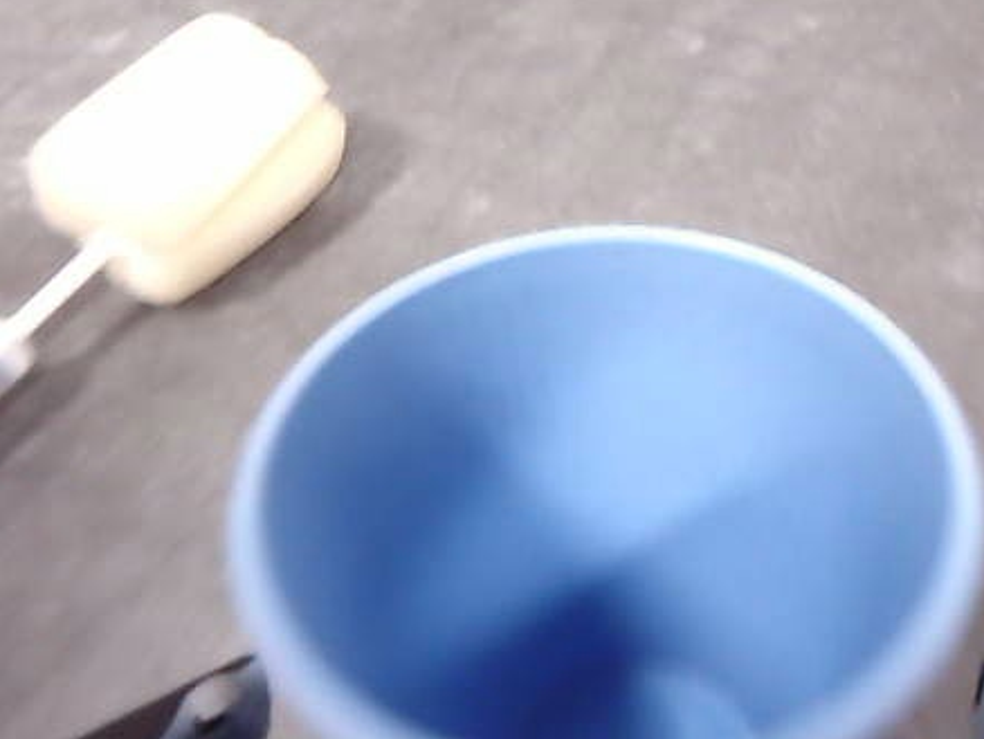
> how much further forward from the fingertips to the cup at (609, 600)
The gripper's remaining advance to be level with the cup at (609, 600) is 4.7 cm.
